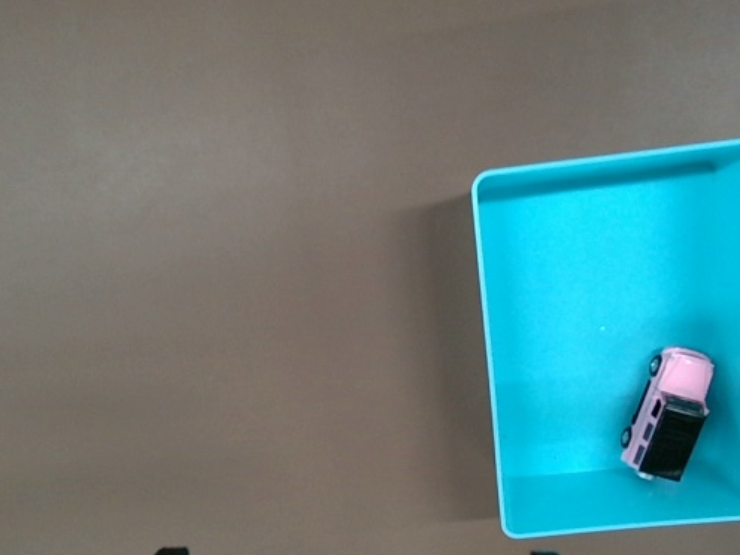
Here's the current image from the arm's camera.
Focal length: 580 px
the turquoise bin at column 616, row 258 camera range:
52.3 centimetres
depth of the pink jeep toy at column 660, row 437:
50.5 centimetres
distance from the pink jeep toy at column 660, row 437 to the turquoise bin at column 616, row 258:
16.4 centimetres
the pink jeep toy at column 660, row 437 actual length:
12.1 centimetres
